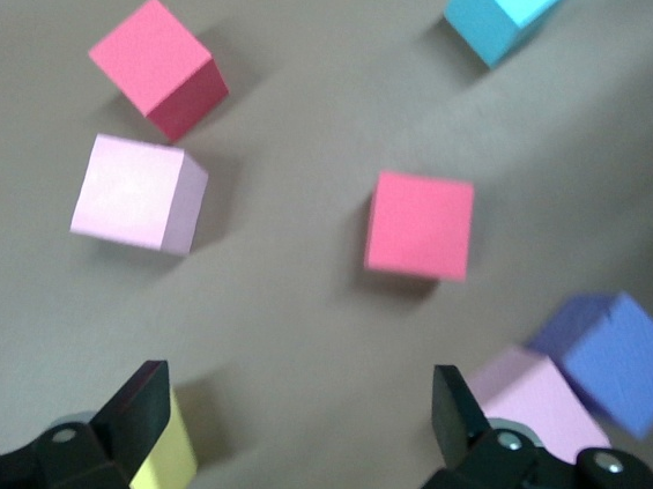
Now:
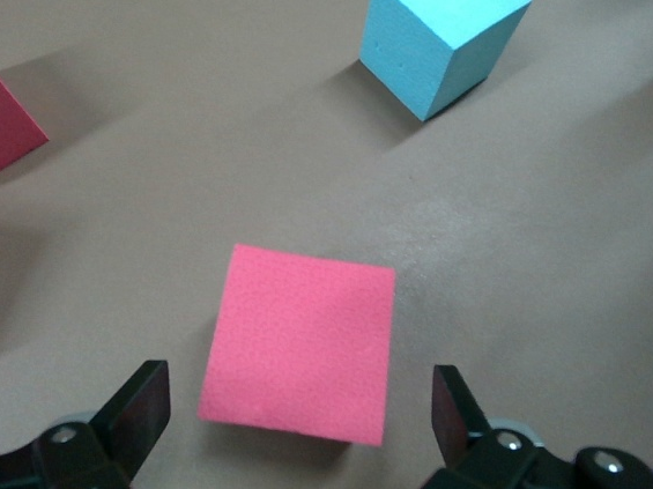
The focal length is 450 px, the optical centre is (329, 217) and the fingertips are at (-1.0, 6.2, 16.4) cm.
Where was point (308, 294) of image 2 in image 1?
[423, 200]
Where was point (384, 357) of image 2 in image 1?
[466, 235]
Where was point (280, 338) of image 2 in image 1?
[408, 225]
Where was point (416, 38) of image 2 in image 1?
[491, 10]
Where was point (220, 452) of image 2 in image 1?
[360, 289]
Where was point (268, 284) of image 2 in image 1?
[401, 194]
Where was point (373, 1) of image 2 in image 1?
out of view
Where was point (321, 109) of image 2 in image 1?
[416, 60]
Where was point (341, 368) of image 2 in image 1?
[442, 240]
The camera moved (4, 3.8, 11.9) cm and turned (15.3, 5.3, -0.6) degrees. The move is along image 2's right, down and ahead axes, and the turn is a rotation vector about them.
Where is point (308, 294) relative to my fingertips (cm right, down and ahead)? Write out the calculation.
Match in image 1: (423, 200)
Lens distortion: small
Corrected for the turn = (423, 200) rotated by (-15.3, -5.3, 0.6) degrees = (381, 322)
Shift in x = 381 - 308 = 73 px
Pixels from centre = 381 - 329 = 52 px
Depth = (focal length × move right - pixels from centre × move ahead) / shift = (450 × 4 - 52 × 11.9) / 73 = (1800 - 618.8) / 73 = 1181.2 / 73 = 16.2 cm
Right of the camera = (x - centre x) × depth / focal length = (308 - 329) × 16.2 / 450 = -0.8 cm
Down from the camera = (y - centre y) × depth / focal length = (294 - 217) × 16.2 / 450 = 2.8 cm
From the fingertips = (right, down, depth) - fingertips = (-0.8, 2.8, 16.2) - (-1.0, 6.2, 16.4) = (0.2, -3.4, -0.2) cm
If I closed now, would that point be between the fingertips? no
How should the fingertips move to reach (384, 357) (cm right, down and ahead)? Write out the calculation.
Match in image 1: (466, 235)
Lens distortion: small
Corrected for the turn = (466, 235) rotated by (-15.3, -5.3, 0.6) degrees = (426, 359)
Shift in x = 426 - 384 = 42 px
Pixels from centre = 426 - 329 = 97 px
Depth = (focal length × move right - pixels from centre × move ahead) / shift = (450 × 4 - 97 × 11.9) / 42 = (1800 - 1154.3) / 42 = 645.7 / 42 = 15.4 cm
Right of the camera = (x - centre x) × depth / focal length = (384 - 329) × 15.4 / 450 = 1.9 cm
Down from the camera = (y - centre y) × depth / focal length = (357 - 217) × 15.4 / 450 = 4.8 cm
From the fingertips = (right, down, depth) - fingertips = (1.9, 4.8, 15.4) - (-1.0, 6.2, 16.4) = (2.9, -1.4, -1.0) cm
If I closed now, would that point be between the fingertips? maybe
